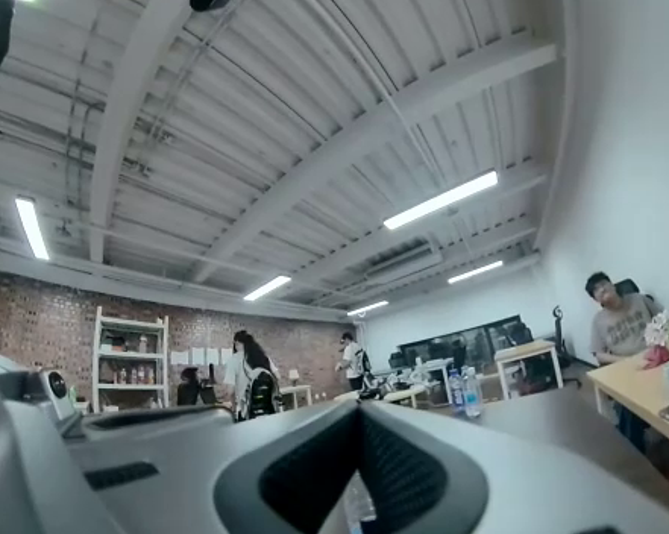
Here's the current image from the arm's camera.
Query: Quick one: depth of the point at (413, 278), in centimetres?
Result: about 463.7 centimetres
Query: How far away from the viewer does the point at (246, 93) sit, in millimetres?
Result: about 1532 millimetres
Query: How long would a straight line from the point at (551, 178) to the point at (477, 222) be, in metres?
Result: about 1.574 metres
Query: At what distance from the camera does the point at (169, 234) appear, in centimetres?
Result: about 294.3 centimetres
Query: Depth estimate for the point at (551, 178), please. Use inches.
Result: about 81.2 inches
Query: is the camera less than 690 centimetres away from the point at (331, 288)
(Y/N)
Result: Y
